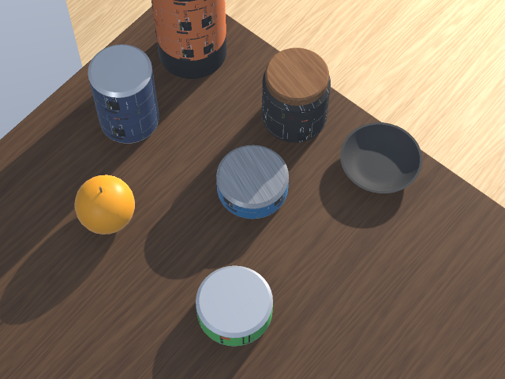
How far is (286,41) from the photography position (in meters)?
2.322

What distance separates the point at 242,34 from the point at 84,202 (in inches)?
13.12

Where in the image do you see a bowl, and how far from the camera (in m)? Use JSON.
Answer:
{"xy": [381, 158], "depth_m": 1.247}

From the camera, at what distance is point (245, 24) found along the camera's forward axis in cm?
234.4

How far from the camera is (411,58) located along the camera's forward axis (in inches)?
90.54

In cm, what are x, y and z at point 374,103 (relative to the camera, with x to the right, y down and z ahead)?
(26.6, -18.9, 224.4)

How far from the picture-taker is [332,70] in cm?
228.4

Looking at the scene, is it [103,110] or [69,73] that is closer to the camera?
[103,110]

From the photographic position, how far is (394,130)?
1.251 meters

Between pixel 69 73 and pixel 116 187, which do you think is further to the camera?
pixel 69 73

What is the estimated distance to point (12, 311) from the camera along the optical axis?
1.157 metres

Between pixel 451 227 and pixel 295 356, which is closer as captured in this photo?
pixel 295 356

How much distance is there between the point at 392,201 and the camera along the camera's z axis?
4.014 ft

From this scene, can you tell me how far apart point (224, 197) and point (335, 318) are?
0.621 feet

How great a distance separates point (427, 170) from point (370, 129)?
8.5 centimetres

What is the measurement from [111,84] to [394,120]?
1.152m

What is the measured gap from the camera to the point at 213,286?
44.65 inches

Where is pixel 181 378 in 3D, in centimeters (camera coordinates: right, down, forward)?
(-7.8, 20.6, 112.1)

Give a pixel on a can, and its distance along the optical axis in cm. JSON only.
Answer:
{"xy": [234, 305], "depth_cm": 112.3}
